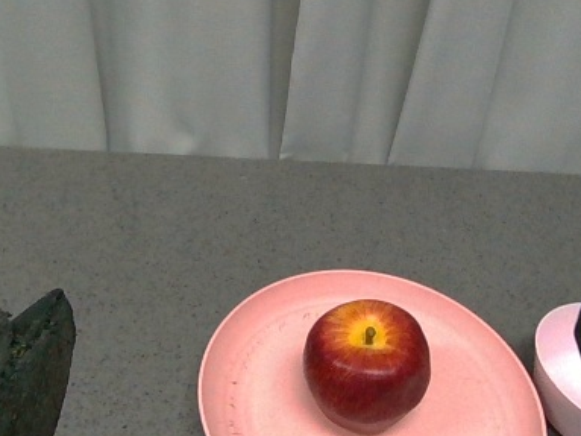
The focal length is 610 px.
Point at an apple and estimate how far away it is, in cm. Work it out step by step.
Pixel: (366, 348)
Edges: (338, 305), (396, 421)
Size in pixels = sqrt((396 - 338)**2 + (421 - 305)**2) = 130 px
Physical size ~ 7.8 cm
Distance = focal length * physical size / size in pixels = 610 * 7.8 / 130 = 36.6 cm
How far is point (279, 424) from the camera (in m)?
0.398
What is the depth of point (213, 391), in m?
0.404
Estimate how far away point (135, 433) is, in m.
0.396
